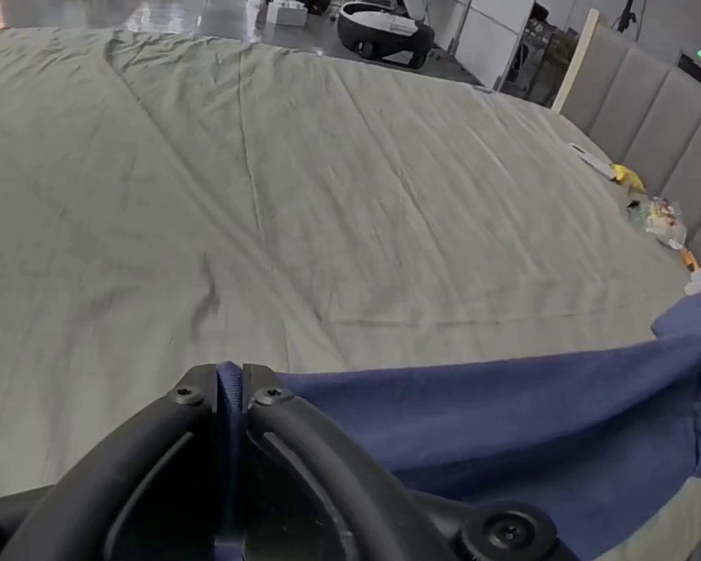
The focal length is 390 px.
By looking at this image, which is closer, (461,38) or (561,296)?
(561,296)

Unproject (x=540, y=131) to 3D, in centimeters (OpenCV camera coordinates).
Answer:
(53.9, -36.4, 96.6)

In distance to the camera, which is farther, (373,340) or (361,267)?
(361,267)

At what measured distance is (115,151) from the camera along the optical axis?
38.7cm

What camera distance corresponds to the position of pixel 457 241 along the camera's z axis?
48.8cm

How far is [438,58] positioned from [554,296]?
347.6 centimetres

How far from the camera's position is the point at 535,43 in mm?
3495

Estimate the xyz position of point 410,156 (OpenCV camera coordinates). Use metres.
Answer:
(0.101, -0.190, 0.604)

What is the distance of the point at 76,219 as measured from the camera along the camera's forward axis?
308 mm

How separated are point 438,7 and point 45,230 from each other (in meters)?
4.39

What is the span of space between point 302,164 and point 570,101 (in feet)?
3.85

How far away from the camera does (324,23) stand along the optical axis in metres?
3.11

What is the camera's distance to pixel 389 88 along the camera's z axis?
2.661 ft

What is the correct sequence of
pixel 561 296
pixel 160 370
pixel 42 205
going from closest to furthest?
1. pixel 160 370
2. pixel 42 205
3. pixel 561 296

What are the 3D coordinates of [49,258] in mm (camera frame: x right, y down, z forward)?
(-257, -8, 271)

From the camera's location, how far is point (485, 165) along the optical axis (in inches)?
26.79

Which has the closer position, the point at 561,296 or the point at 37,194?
the point at 37,194

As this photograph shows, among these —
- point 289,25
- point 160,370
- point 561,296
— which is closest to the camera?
point 160,370

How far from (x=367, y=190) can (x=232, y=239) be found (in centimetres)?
20.4

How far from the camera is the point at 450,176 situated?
60.4 centimetres

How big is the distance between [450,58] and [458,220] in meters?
3.56

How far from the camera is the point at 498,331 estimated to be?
16.07 inches

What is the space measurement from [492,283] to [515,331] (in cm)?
6.5
